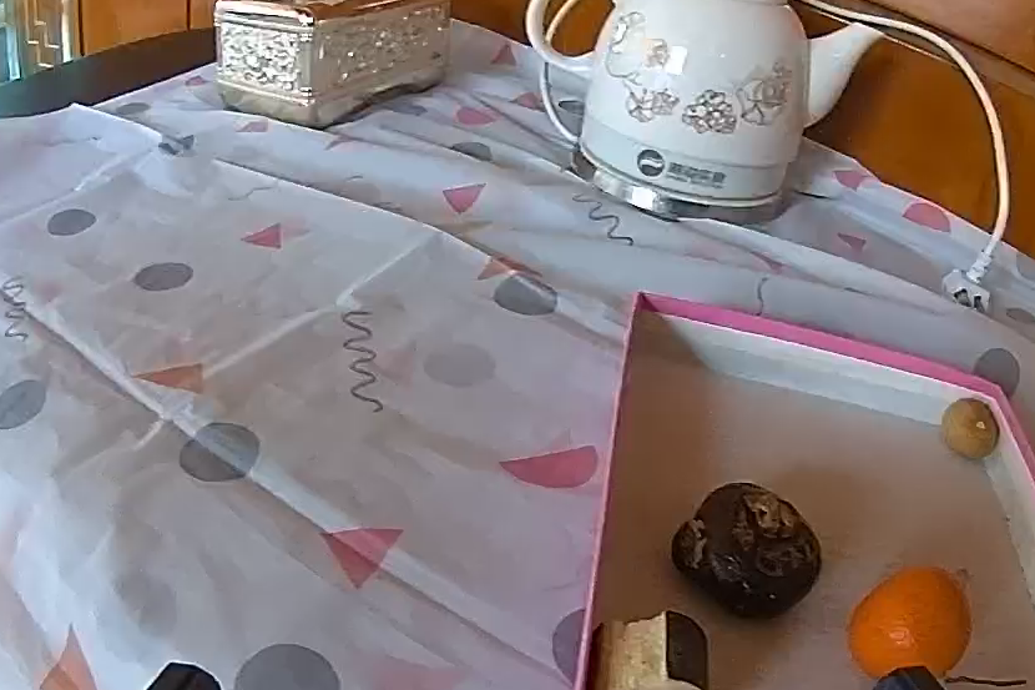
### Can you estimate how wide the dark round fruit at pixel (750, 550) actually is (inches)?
1.7 inches

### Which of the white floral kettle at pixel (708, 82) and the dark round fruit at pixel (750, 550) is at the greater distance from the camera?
the white floral kettle

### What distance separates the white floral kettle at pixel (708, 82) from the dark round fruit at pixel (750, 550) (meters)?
0.310 meters

